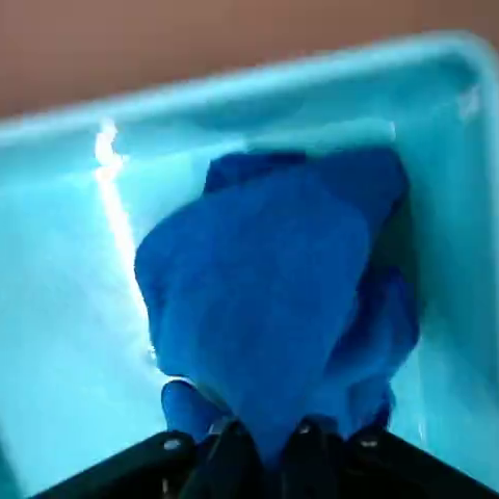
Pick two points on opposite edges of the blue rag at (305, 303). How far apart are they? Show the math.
Actual size ≈ 12.5 cm
Edge pixels: (149, 316), (409, 296)
Apparent size = √((409 - 149)² + (316 - 296)²) = 261 px
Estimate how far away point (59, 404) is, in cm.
24.0
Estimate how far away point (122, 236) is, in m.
0.217
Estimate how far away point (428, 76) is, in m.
0.196
